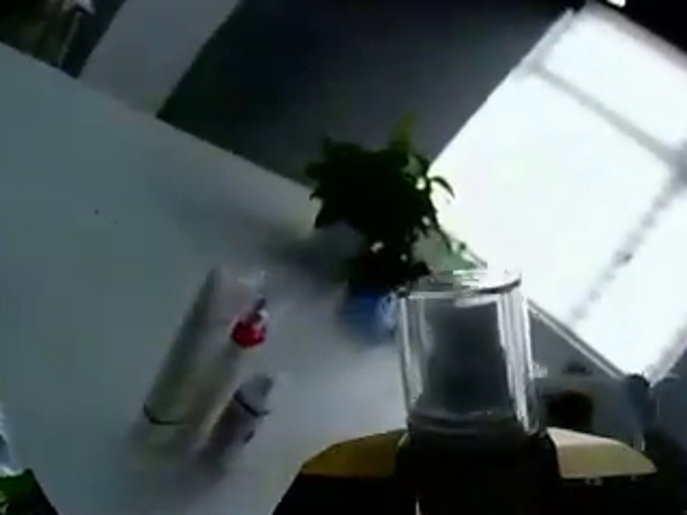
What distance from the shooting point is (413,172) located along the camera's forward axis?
3.585 ft

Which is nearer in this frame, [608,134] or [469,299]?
[469,299]

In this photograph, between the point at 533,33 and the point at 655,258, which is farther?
the point at 533,33

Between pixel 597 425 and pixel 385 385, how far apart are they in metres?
0.572

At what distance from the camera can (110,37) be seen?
7.143 ft

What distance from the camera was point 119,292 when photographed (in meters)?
0.491

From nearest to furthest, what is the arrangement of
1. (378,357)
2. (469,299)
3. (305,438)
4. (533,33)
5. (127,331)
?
(469,299) < (127,331) < (305,438) < (378,357) < (533,33)

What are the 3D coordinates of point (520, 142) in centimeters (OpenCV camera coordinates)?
(94.8, -63.2, 228.6)

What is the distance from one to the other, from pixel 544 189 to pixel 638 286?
720 millimetres

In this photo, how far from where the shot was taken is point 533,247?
2.215 metres

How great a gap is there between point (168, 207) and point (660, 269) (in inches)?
86.26

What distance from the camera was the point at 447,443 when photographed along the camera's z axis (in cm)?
9.5

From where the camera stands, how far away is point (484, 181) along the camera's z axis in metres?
2.366

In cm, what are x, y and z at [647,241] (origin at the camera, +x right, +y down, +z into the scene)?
(151.7, -7.4, 192.3)

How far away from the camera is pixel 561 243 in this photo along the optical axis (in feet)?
7.038

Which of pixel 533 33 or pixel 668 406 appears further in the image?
pixel 533 33

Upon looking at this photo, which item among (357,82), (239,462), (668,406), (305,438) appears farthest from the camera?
(357,82)

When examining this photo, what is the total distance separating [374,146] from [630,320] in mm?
1723

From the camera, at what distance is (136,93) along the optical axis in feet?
8.439

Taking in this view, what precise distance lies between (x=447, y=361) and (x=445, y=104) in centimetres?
256.1

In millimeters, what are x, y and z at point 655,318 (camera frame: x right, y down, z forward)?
(1536, 329, 1869)

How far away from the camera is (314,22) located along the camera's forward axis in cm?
290.1

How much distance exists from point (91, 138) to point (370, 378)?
679mm
